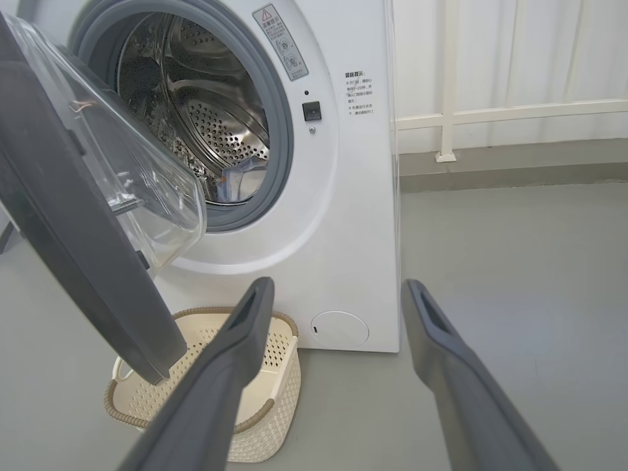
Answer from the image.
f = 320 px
How far off is the spot at column 400, row 430 from whoever took this picture? Answer in a sentence.
The estimated depth of the spot at column 400, row 430 from the camera is 18.2 inches.
How far off is the spot at column 267, row 19 from whoever took this picture? Answer in a sentence.
The estimated depth of the spot at column 267, row 19 from the camera is 13.6 inches.
How far off is the spot at column 330, row 419 from whoever took this picture? Answer in a sentence.
The estimated depth of the spot at column 330, row 419 from the camera is 19.6 inches.
